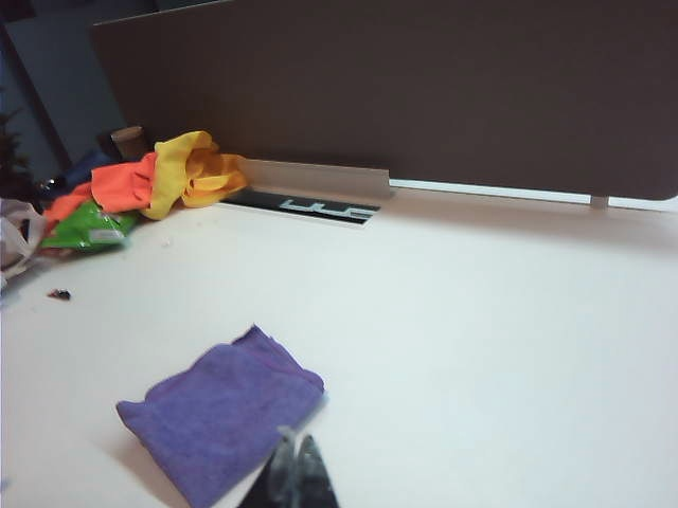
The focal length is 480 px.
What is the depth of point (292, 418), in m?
0.442
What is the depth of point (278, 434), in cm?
43.4
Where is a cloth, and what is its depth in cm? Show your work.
Location: (224, 411)
Opposite edges: (155, 462), (289, 354)
Size in the image = sqrt((289 - 155)**2 + (462 - 354)**2) = 172 px
Actual size ~ 16.6 cm
Depth = focal length * actual size / size in the image = 480 * 16.6 / 172 = 46.3 cm
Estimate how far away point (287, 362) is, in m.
0.521
